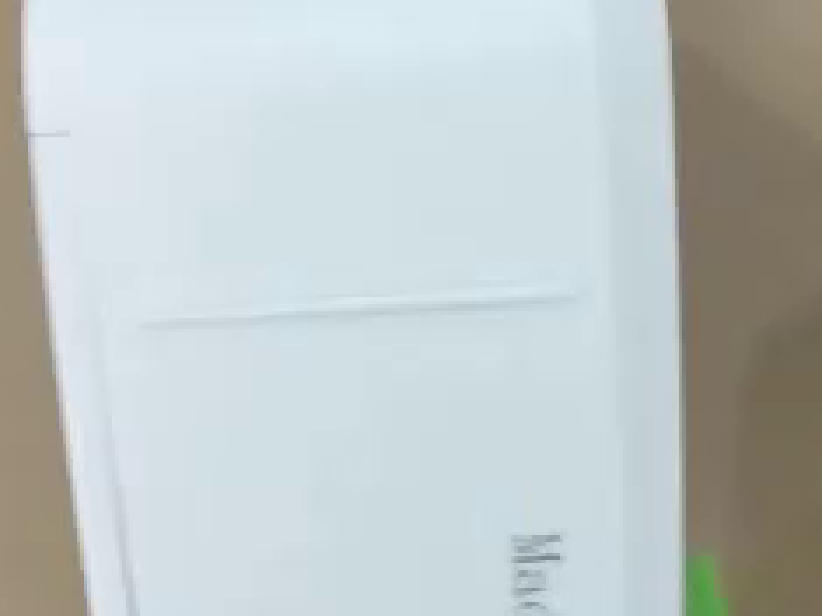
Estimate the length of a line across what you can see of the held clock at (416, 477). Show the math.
Actual size: about 4.7 cm
Edge pixels: (74, 509), (680, 454)
Apparent size = sqrt((680 - 74)^2 + (509 - 454)^2) = 608 px
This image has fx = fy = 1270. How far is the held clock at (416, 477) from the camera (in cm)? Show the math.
Distance = focal length * actual size / apparent size = 1270 * 4.7 / 608 = 9.8 cm
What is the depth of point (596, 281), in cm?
9.0
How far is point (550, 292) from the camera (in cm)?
9.0
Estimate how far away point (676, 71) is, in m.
0.156
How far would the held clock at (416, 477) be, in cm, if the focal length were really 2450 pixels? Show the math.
Distance = focal length * actual size / apparent size = 2450 * 4.7 / 608 = 18.9 cm
